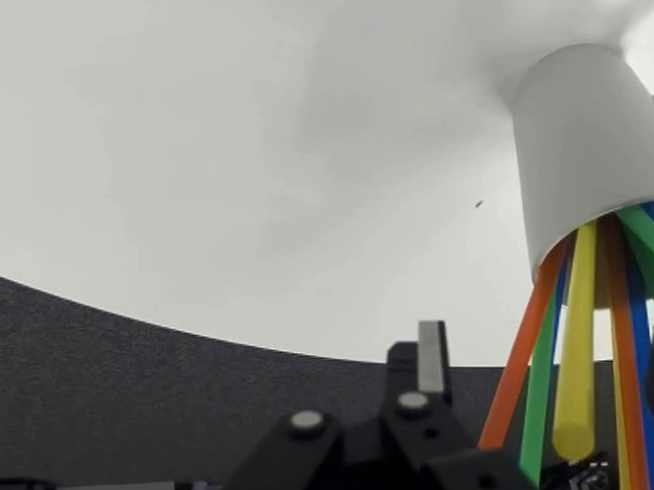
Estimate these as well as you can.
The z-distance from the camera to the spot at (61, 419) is 241.6 centimeters.
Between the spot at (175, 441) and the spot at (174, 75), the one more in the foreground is the spot at (174, 75).
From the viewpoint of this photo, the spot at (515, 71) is 33.2 centimeters away.
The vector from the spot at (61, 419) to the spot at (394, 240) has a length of 226.8 centimeters.
